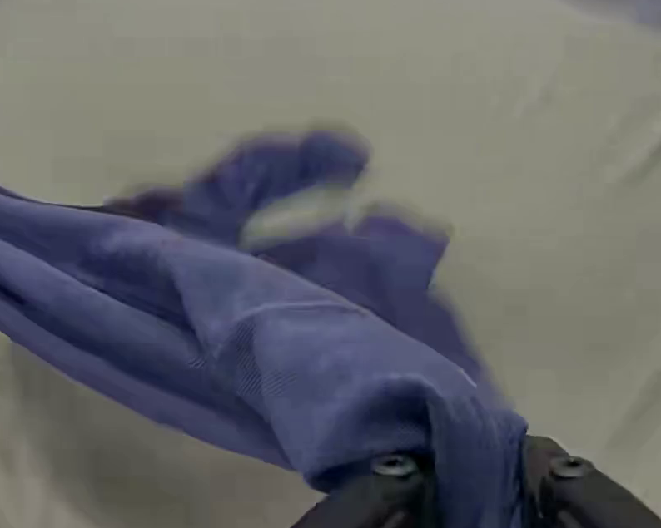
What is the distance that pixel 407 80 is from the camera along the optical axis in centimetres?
58.7

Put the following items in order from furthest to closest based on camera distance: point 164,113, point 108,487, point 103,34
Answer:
1. point 103,34
2. point 164,113
3. point 108,487

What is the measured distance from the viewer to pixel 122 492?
0.299 meters

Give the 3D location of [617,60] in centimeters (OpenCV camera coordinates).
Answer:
(47.3, -35.6, 65.2)

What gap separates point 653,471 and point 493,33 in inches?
26.91

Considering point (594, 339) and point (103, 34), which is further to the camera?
point (103, 34)

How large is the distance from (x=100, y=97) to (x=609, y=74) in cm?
76.0

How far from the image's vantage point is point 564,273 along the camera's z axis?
1.283 ft

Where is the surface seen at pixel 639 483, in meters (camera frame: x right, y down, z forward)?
(0.213, 0.169, 0.270)

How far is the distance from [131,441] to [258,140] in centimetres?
33.0

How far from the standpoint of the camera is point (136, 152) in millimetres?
509

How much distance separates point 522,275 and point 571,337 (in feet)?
0.236

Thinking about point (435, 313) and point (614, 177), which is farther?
point (614, 177)

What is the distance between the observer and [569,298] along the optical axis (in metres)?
0.374

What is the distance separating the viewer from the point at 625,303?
36.6 cm

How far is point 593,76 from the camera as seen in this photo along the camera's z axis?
61.1 centimetres

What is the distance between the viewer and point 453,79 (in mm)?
591

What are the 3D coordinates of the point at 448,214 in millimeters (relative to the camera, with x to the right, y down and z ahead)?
(112, -48, 441)

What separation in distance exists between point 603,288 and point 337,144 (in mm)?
309

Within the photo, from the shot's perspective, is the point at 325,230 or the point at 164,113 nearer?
the point at 325,230

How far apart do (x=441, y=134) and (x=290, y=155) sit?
0.570 ft

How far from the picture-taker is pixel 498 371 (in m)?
0.340

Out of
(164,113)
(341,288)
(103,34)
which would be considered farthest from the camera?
(103,34)
